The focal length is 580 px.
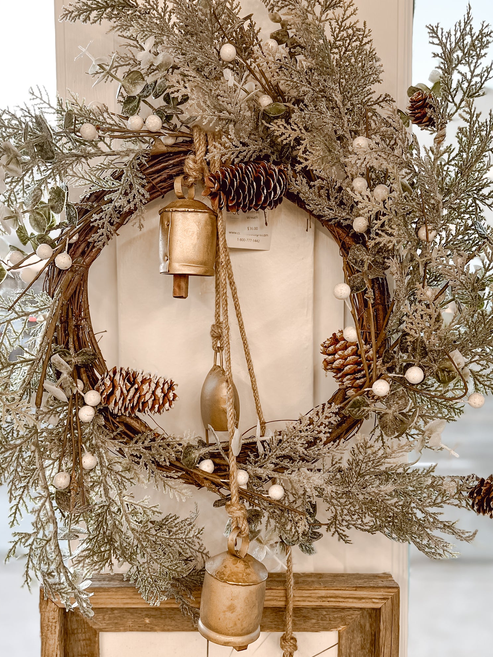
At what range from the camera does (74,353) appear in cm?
73

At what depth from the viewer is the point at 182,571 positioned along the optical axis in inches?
29.9

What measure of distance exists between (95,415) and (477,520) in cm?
82

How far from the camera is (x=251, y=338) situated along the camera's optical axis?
866 millimetres

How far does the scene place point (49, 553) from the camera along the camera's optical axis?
77cm

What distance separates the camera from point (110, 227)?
731mm

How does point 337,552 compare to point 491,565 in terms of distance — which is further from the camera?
point 491,565

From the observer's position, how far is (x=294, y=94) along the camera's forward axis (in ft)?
2.40

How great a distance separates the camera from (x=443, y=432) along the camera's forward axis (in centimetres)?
106

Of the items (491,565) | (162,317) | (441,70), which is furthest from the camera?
(491,565)

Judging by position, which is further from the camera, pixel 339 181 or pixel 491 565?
pixel 491 565

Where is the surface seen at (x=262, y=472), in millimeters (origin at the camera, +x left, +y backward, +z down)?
(-20, -728, 184)

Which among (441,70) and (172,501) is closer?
(441,70)

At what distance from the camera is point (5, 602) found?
4.87 feet

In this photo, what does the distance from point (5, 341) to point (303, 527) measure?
49 cm

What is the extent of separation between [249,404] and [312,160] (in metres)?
0.36

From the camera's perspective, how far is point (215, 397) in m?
0.74

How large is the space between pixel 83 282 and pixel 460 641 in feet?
3.77

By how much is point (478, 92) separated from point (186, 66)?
362 mm

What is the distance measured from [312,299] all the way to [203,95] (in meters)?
0.33

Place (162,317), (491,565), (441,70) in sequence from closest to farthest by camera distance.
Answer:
1. (441,70)
2. (162,317)
3. (491,565)

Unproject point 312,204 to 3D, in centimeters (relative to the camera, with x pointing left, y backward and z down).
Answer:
(-8, -75, -16)

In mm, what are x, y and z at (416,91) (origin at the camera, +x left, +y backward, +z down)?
(-212, -742, -296)
